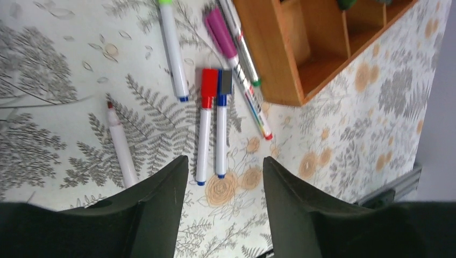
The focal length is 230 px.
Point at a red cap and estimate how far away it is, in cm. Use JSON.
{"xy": [209, 83], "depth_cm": 19.5}
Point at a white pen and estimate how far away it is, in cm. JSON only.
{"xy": [116, 128], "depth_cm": 16.6}
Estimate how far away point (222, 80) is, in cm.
20.1
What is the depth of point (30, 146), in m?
0.143
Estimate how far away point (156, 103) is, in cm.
18.3
